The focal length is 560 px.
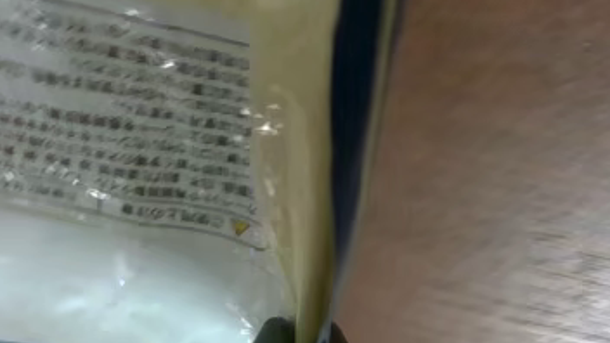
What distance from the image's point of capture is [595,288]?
0.121 m

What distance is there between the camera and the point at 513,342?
13.1cm

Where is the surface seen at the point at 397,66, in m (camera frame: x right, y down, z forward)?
(0.018, -0.021, 0.111)

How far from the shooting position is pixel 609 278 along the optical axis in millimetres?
119

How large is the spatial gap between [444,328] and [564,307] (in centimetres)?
2.7

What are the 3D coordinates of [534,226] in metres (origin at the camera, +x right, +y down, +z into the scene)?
(0.048, 0.011, 0.118)

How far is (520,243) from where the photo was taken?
0.396 feet

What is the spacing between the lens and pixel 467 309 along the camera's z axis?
13.1 centimetres

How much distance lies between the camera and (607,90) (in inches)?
4.09

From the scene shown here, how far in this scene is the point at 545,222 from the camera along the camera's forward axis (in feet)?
0.386

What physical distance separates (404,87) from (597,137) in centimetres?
3.8

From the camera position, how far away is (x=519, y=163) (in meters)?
0.113

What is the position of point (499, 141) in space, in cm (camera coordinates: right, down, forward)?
(3.9, -0.6, 11.3)

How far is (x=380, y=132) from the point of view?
0.384ft
